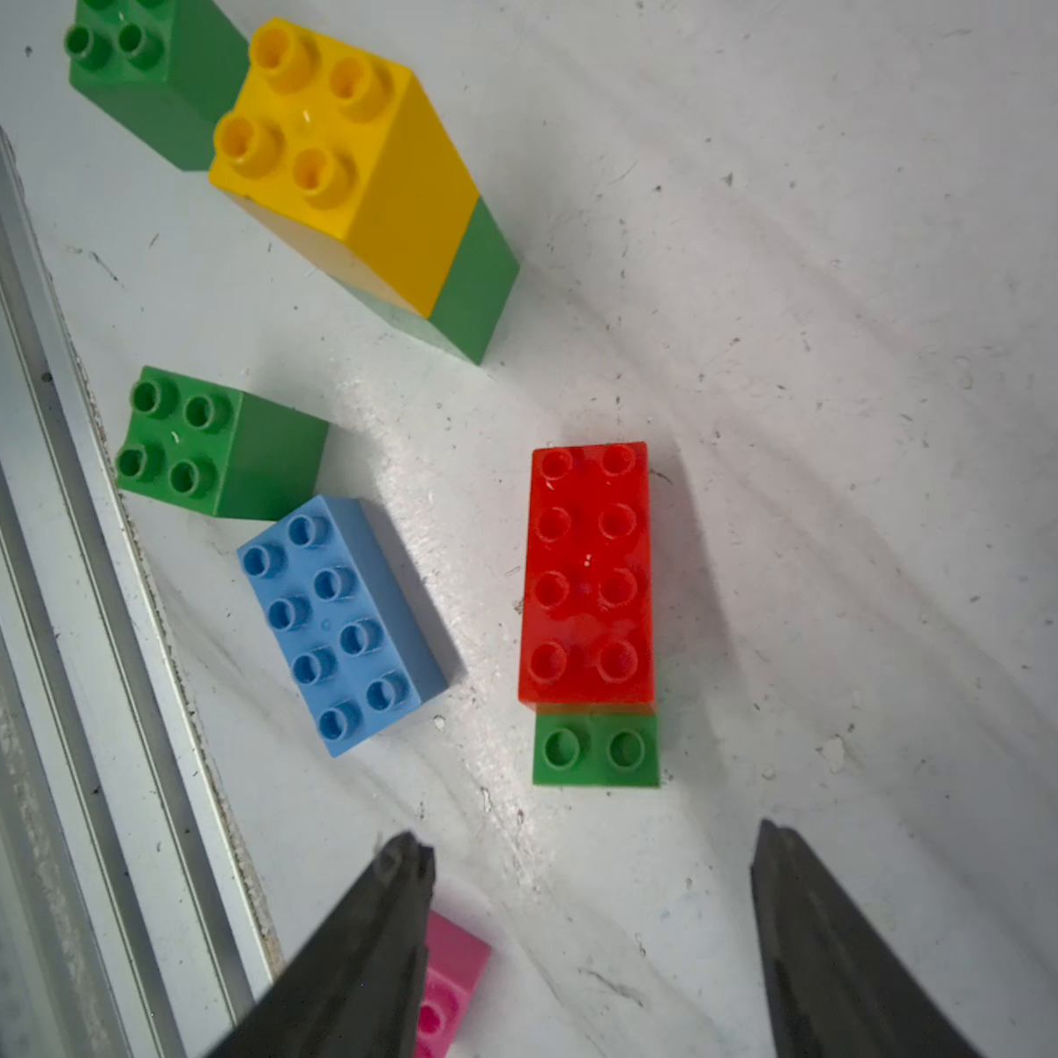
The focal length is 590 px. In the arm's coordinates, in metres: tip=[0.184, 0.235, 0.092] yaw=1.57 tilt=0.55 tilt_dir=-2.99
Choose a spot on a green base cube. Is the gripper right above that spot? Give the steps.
Green base cube: at (603, 747)
Spot straight below the gripper: (613, 770)
Gap right in the image: about -0.002 m
Gap up in the image: about 0.005 m
Image right, in the arm's axes = (cos(yaw), sin(yaw)) = (cos(1.57), sin(1.57)) = (0.001, 1.000)
Image up, in the arm's axes = (-sin(yaw), cos(yaw)) = (-1.000, 0.001)
Move = gap right * image right + gap up * image up = -0.002 * (0.001, 1.000) + 0.005 * (-1.000, 0.001) = (-0.005, -0.002) m
Target = tip + move = (0.184, 0.235) + (-0.005, -0.002) = (0.179, 0.233) m
Distance to move = sqrt((-0.005)^2 + (-0.002)^2) = 0.005 m
Lined up (within 0.02 m)? 0.005 < 0.02, so yes
